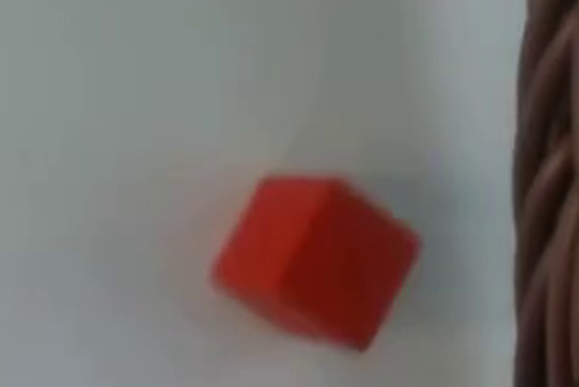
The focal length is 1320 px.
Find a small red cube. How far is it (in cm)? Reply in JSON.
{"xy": [316, 260], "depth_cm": 30.4}
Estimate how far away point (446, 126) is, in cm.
35.8
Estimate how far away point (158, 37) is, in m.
0.319
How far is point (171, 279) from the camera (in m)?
0.316
